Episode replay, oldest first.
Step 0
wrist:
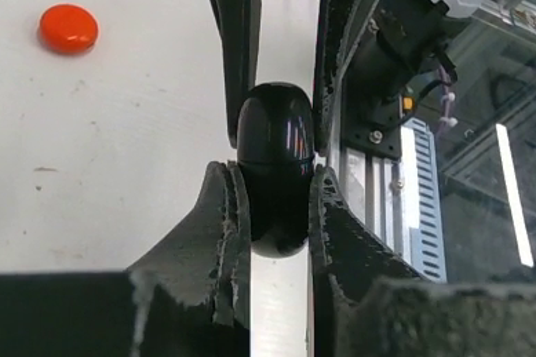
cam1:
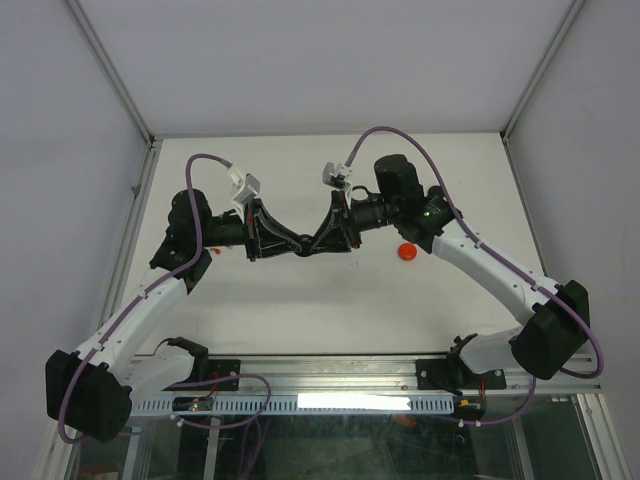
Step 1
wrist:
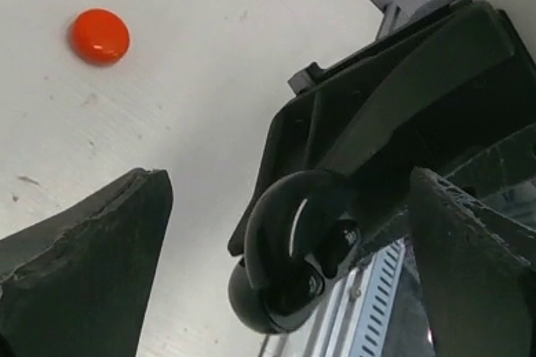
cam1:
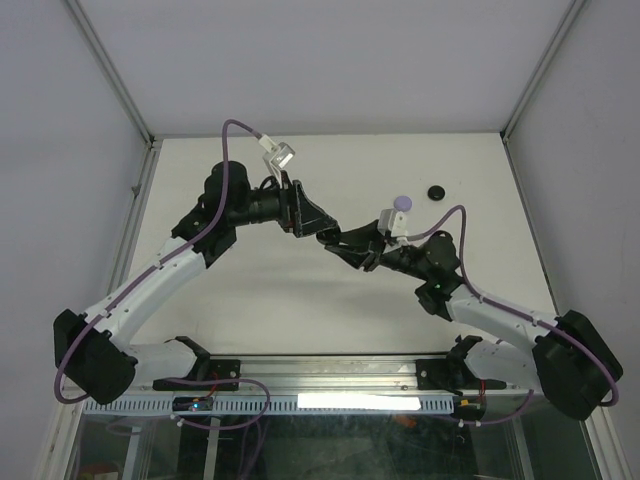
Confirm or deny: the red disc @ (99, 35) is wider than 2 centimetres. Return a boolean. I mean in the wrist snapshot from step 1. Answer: True
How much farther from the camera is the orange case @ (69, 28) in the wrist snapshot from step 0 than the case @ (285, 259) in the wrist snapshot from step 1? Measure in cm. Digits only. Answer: 32.0
